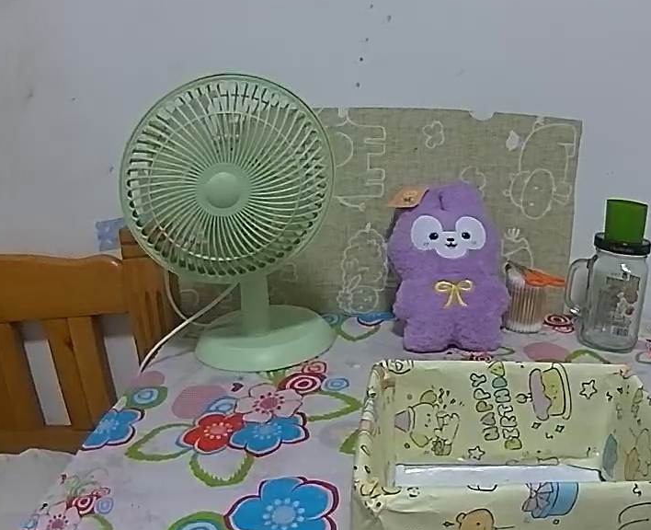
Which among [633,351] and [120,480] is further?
[633,351]

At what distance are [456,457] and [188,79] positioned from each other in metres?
0.596

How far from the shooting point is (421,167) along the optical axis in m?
0.739

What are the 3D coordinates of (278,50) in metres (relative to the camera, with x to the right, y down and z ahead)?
(-0.072, -0.286, 0.715)

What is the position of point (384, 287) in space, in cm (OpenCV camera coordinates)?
(8.2, 3.1, 78.3)

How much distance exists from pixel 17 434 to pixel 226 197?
659mm

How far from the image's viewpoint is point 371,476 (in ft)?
0.913

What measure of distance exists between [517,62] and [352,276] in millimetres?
368

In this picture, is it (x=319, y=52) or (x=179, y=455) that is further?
(x=319, y=52)

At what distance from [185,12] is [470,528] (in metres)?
0.717

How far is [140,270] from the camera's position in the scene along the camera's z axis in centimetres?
75.6

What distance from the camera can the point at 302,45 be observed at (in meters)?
0.711

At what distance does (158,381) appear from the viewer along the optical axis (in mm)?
616

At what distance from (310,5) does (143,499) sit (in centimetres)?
60.7

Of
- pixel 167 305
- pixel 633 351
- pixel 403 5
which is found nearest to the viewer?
pixel 633 351

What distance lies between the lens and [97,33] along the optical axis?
72.2 centimetres

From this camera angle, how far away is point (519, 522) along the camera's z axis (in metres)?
0.248

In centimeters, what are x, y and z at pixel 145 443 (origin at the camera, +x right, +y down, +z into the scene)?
(-17.3, 15.6, 49.3)

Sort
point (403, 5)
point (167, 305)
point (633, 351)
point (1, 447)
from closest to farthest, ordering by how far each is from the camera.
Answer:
point (633, 351)
point (403, 5)
point (167, 305)
point (1, 447)

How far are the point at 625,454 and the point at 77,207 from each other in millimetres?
766

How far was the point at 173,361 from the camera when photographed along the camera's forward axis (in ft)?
2.188

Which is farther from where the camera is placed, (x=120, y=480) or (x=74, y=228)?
(x=74, y=228)

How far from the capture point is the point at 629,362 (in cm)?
59.3
